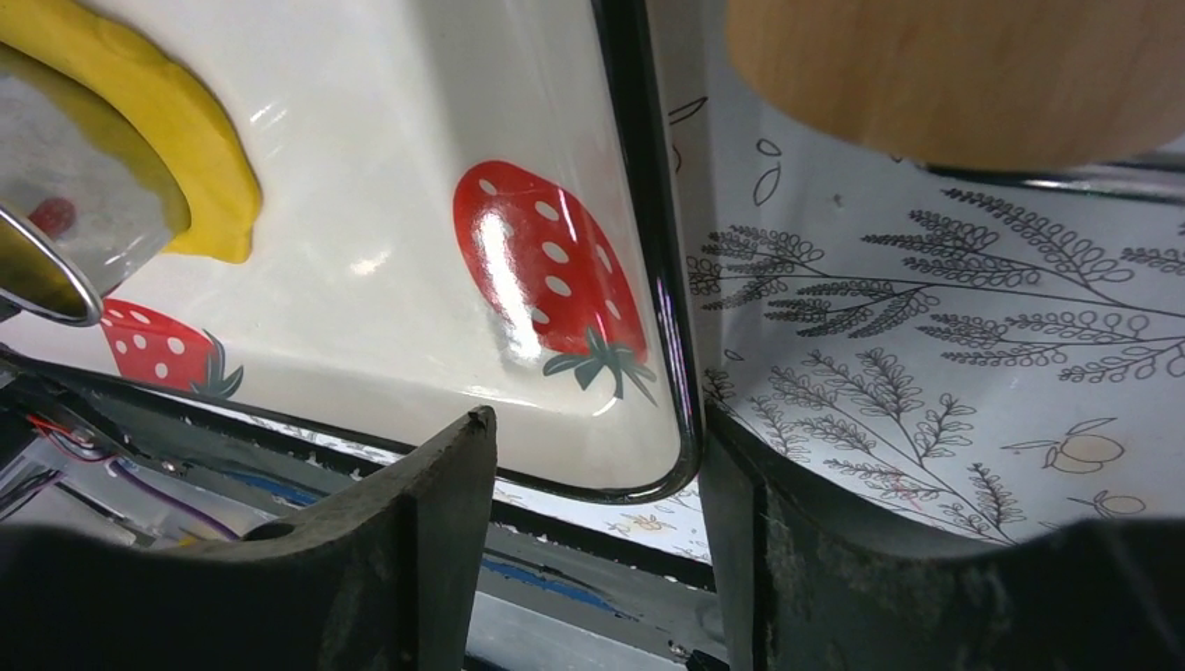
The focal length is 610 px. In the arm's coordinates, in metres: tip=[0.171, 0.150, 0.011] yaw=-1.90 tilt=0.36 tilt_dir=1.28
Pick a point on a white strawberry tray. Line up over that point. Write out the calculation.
White strawberry tray: pixel (438, 292)
Going straight down, the gripper lands at: (604, 395)
Gap right in the image ≈ -0.042 m
Gap up in the image ≈ 0.024 m
Image right, in the arm's axes = (cos(yaw), sin(yaw)) = (cos(-1.90), sin(-1.90)) = (-0.323, -0.946)
Image up, in the arm's axes = (-sin(yaw), cos(yaw)) = (0.946, -0.323)
Move = gap right · image right + gap up · image up = -0.042 · (-0.323, -0.946) + 0.024 · (0.946, -0.323) = (0.036, 0.032) m
New position = tip + move = (0.171, 0.150) + (0.036, 0.032) = (0.207, 0.182) m
Length of the move = √(0.036² + 0.032²) = 0.048 m
Lined up before moving (within 0.02 m)? 0.048 ≥ 0.02, so no
